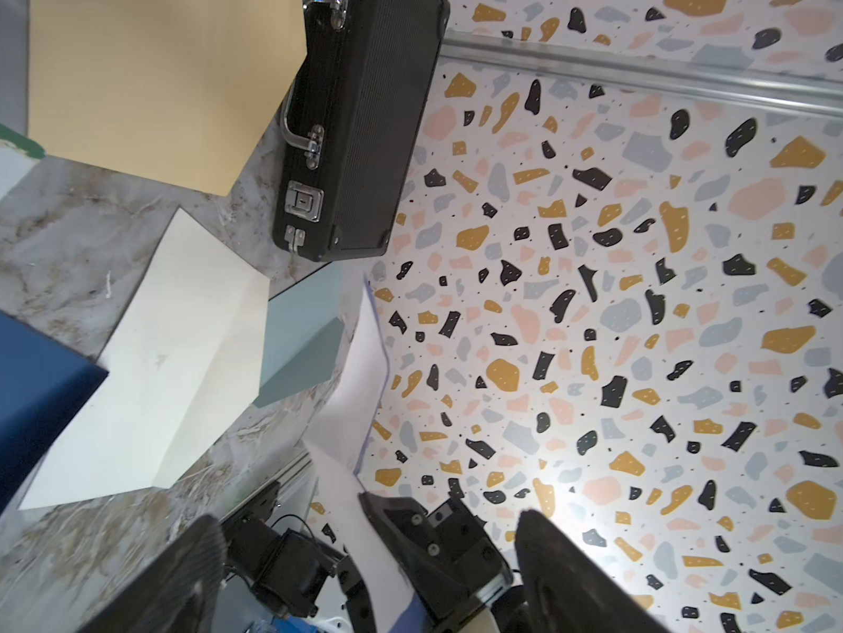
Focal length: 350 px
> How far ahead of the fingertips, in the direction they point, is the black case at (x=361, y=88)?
30.0 centimeters
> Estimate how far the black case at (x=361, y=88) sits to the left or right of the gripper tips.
0.8 centimeters left
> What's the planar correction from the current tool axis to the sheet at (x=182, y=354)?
16.6 centimeters left and 7.1 centimeters down
